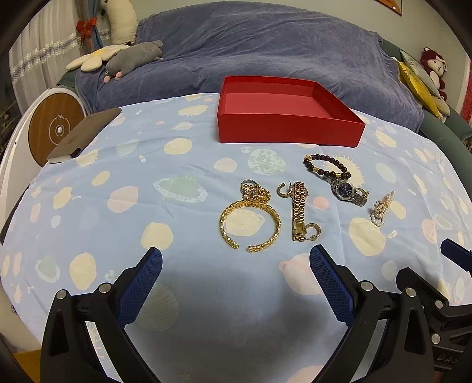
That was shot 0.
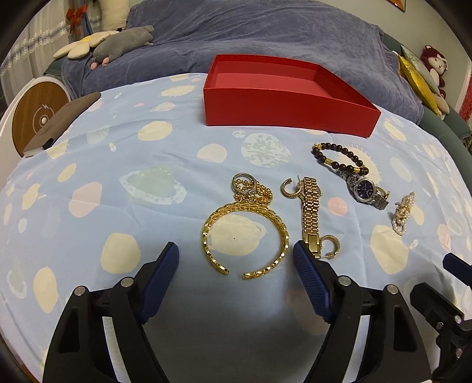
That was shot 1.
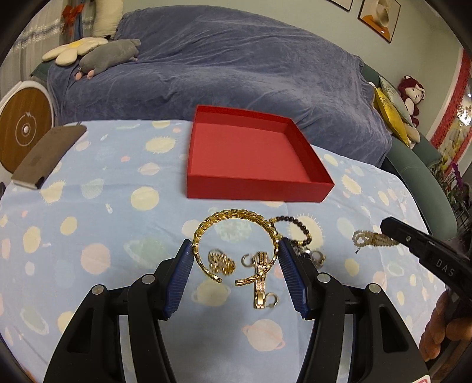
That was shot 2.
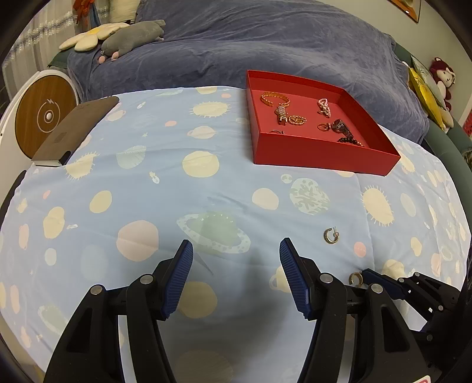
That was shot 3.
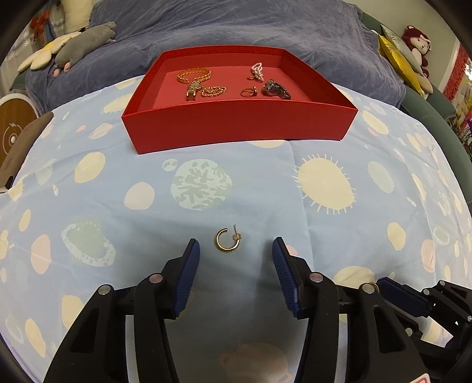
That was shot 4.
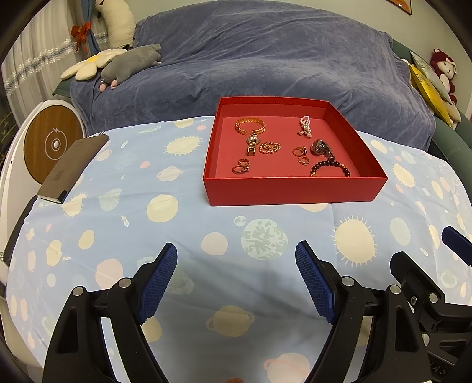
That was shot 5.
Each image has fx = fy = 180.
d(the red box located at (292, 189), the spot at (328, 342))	172 millimetres
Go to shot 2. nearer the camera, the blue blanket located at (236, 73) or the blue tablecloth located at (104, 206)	the blue tablecloth
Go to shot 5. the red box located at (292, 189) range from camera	200 millimetres
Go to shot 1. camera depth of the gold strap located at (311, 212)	139 millimetres
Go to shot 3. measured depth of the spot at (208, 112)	285 millimetres
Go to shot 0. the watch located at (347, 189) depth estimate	194 millimetres
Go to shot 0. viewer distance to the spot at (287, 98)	390 millimetres
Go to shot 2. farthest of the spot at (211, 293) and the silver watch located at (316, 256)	the silver watch located at (316, 256)
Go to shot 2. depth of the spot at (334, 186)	362 millimetres
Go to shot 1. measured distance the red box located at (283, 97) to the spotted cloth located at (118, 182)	193 millimetres
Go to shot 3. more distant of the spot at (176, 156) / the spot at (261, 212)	the spot at (176, 156)
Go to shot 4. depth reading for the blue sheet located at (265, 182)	156 millimetres
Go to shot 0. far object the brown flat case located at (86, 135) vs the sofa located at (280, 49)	the sofa
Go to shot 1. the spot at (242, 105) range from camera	183 millimetres
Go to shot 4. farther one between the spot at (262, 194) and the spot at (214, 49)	the spot at (214, 49)
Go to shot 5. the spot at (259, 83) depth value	649 millimetres
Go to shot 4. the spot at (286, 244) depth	129 millimetres
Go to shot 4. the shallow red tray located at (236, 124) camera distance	157 millimetres
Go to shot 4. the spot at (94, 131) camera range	183 millimetres
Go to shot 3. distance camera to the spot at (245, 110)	298 millimetres
